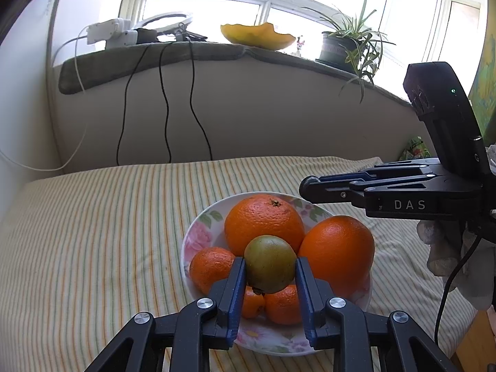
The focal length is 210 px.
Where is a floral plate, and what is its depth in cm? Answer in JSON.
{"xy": [258, 334], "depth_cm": 13.2}
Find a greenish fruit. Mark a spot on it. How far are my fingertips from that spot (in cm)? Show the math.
Where the fingertips would meet: at (270, 263), depth ≈ 13.1 cm
Greenish fruit: at (270, 259), depth ≈ 10.9 cm
Forward = object depth - fingertip depth = 10.9 - 13.1 = -2.2 cm
Right of the fingertips ≈ 0.0 cm
Down from the fingertips ≈ -0.8 cm
Distance = sqrt(forward^2 + right^2 + down^2) = sqrt((-2.2)^2 + 0.0^2 + (-0.8)^2) = 2.3 cm
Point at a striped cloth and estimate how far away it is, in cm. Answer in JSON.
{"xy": [90, 244], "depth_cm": 16.9}
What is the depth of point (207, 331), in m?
0.066
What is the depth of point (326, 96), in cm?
48.8
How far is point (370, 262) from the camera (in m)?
0.158
